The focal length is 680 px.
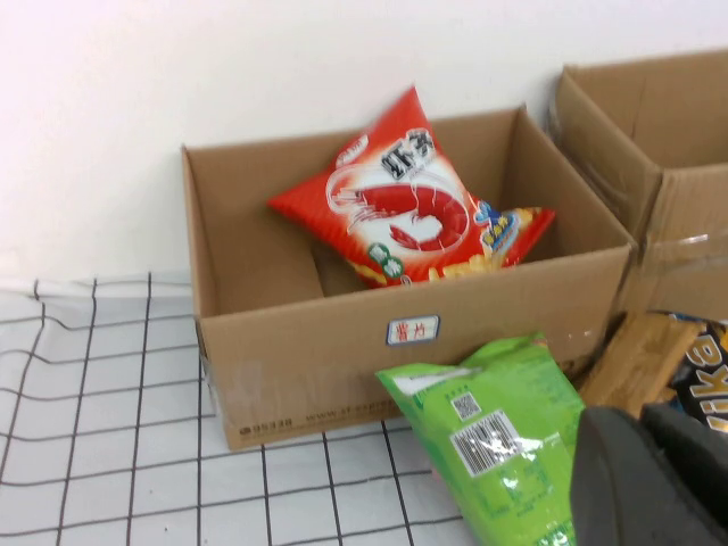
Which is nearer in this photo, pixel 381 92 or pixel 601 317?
pixel 601 317

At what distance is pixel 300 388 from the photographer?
498 mm

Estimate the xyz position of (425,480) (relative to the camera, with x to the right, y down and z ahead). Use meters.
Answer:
(0.050, 0.149, 0.518)

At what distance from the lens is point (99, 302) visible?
65.8 cm

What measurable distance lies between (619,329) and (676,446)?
0.502 metres

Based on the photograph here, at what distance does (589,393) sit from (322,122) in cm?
32.0

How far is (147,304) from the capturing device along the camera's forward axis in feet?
2.173

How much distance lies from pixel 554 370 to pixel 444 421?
0.084 m

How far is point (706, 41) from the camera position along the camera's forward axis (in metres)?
0.650

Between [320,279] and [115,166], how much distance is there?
20.8 cm

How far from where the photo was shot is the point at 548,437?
427 mm

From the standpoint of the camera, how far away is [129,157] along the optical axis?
0.591 metres

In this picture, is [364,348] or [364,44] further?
[364,44]

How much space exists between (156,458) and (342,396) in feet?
0.502

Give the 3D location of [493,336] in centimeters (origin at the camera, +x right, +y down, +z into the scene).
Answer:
(9.9, 4.0, 50.8)

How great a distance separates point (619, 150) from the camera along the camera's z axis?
0.529m

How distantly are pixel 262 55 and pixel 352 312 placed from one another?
0.790ft

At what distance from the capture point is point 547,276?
47.8 centimetres

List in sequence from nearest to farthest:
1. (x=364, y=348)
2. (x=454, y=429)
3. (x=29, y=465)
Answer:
(x=454, y=429), (x=364, y=348), (x=29, y=465)

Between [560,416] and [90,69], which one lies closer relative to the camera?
[560,416]

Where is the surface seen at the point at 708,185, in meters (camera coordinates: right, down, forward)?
(0.251, -0.069, 0.499)

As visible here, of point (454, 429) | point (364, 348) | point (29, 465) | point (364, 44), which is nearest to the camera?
point (454, 429)

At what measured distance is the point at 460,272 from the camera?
0.556m
